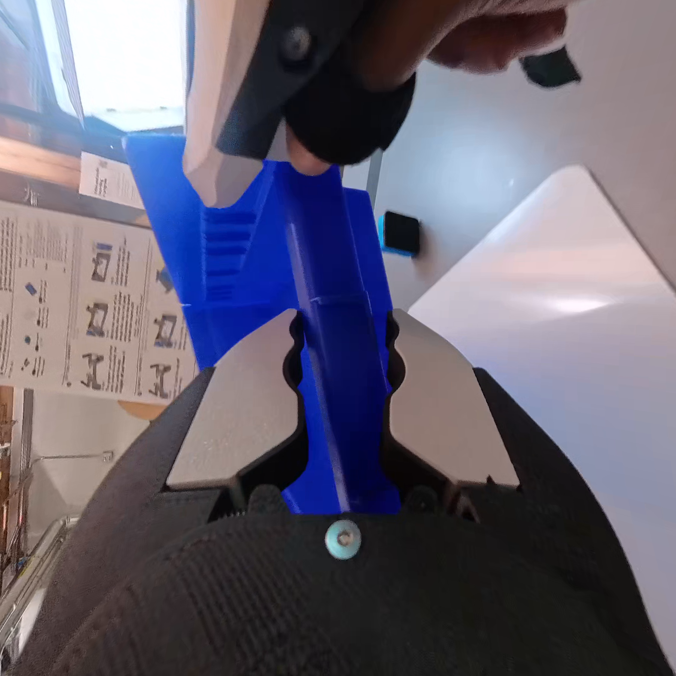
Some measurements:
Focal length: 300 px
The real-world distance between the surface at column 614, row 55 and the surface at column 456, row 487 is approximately 314 mm.
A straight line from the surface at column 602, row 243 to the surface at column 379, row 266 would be 155 mm long.
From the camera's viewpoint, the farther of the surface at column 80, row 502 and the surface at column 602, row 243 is the surface at column 80, row 502.
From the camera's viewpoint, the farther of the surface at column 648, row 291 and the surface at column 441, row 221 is the surface at column 441, row 221.
